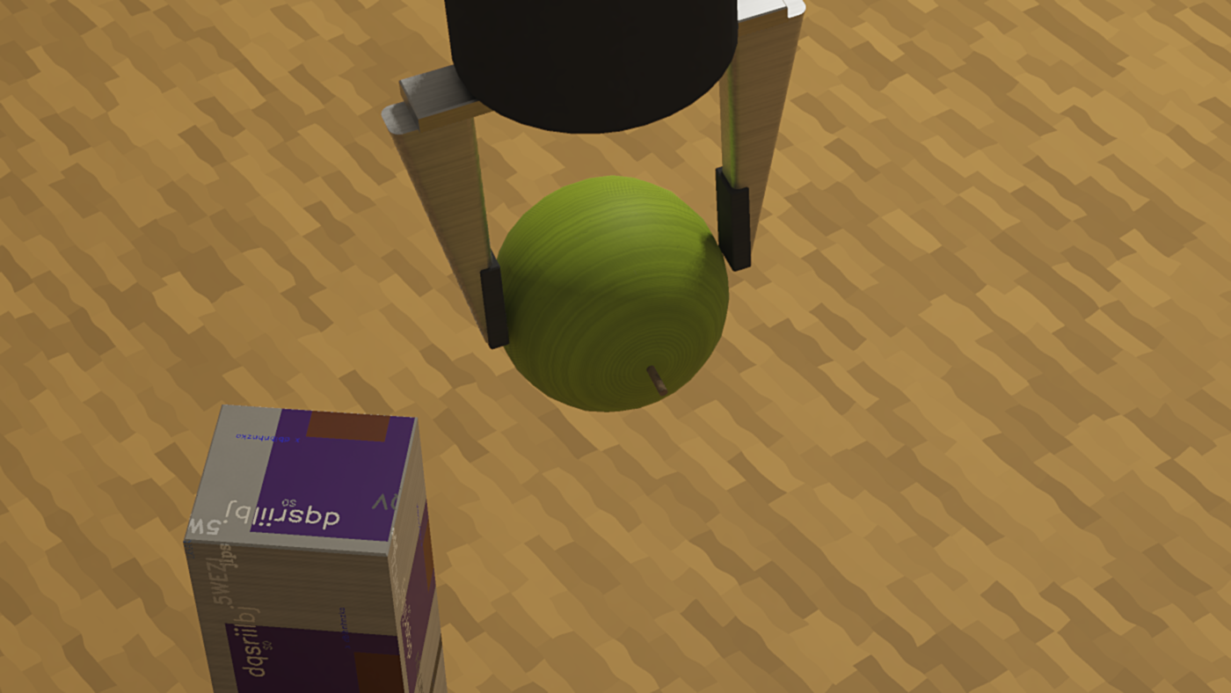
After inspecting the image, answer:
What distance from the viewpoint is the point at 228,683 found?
103.8 centimetres

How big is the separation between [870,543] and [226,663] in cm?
31.4

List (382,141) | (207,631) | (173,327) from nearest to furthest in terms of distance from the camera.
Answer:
(207,631), (173,327), (382,141)

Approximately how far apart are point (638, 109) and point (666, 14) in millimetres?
29

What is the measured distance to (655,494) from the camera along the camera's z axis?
1243 millimetres

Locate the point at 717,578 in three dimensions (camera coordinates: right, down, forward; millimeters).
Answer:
(43, 97, 1210)

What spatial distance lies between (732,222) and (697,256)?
0.014 metres

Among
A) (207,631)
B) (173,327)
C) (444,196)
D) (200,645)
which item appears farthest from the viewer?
(173,327)

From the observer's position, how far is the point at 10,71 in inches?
57.07

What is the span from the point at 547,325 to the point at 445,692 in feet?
1.138

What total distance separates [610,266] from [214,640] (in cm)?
28.3

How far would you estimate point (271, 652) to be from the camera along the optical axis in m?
1.022

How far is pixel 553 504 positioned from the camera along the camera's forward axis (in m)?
1.241

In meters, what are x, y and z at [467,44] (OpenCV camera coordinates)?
(-0.038, -0.077, 0.737)

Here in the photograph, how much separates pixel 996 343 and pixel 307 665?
0.411m

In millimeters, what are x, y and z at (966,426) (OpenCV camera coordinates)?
(154, 35, 1267)

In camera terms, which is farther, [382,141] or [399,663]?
[382,141]

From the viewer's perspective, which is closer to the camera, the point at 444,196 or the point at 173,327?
the point at 444,196

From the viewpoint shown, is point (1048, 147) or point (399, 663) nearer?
point (399, 663)

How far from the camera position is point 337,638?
39.82 inches

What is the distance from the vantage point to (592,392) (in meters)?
0.826

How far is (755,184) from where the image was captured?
819mm

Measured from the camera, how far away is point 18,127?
55.89 inches
